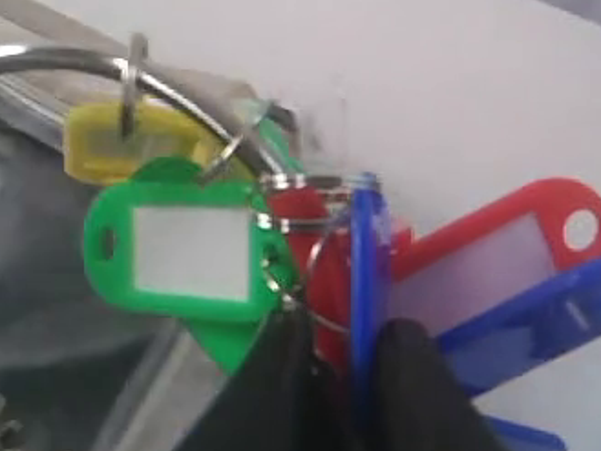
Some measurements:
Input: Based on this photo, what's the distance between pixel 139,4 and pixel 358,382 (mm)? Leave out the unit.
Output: 520
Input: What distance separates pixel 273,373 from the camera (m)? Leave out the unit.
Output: 0.100
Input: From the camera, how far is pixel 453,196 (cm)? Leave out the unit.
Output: 57.1
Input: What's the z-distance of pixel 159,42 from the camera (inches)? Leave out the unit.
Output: 22.9
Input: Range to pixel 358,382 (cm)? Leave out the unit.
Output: 10.9
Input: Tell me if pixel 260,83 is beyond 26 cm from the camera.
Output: yes
